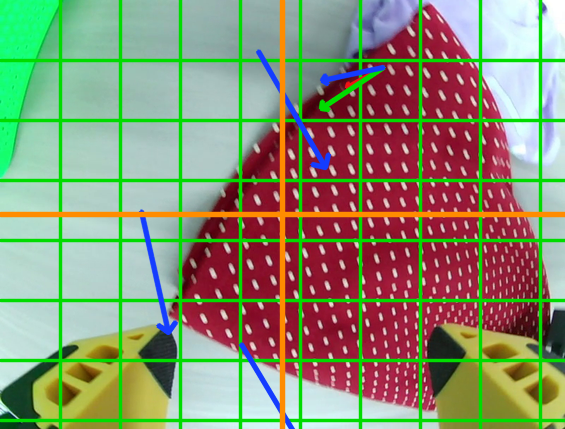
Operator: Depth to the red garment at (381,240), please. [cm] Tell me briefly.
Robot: About 20.2 centimetres from the camera.
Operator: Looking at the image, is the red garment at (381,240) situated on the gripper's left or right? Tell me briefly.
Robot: Confirmed: right.
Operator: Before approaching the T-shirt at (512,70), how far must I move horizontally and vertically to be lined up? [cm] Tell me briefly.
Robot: 19.7 centimetres to the right and 11.1 centimetres up to line up with the T-shirt at (512,70).
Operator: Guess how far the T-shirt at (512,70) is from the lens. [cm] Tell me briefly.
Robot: Roughly 18.2 centimetres from the viewpoint.
